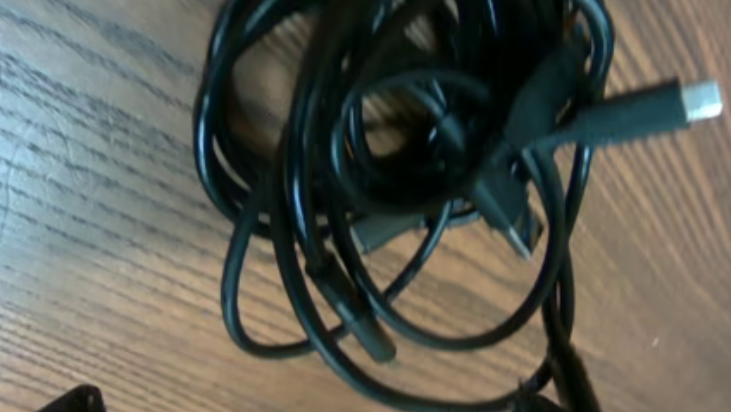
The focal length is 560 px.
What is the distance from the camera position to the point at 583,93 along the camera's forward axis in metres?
0.14

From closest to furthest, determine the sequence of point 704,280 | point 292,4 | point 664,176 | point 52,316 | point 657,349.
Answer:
point 292,4 → point 52,316 → point 664,176 → point 704,280 → point 657,349

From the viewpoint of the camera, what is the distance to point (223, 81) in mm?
137

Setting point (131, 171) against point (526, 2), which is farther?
point (131, 171)

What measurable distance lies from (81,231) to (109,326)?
0.04 metres

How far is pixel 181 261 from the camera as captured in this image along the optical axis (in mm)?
180

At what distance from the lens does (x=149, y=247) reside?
6.85 inches

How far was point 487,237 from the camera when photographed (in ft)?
0.69

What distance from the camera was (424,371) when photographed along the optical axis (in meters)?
0.25

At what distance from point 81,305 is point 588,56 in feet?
0.56

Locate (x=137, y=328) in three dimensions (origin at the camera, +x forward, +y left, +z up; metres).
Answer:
(0.191, 0.081, -0.043)

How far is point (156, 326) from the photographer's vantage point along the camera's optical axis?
0.633ft

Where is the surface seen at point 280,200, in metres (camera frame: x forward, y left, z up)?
(0.111, 0.017, 0.001)

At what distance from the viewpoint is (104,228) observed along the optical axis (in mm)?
166

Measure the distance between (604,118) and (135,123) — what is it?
0.12 meters

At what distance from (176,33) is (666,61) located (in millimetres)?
150

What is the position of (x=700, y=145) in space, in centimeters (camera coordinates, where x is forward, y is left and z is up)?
(21.1, -11.9, 2.1)

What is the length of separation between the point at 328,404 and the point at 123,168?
0.14m

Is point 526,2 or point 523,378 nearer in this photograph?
point 526,2

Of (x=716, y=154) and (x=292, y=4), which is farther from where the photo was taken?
(x=716, y=154)

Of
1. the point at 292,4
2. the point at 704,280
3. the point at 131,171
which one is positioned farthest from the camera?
the point at 704,280

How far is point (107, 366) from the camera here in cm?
19.7

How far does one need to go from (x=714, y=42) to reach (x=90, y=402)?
203 millimetres
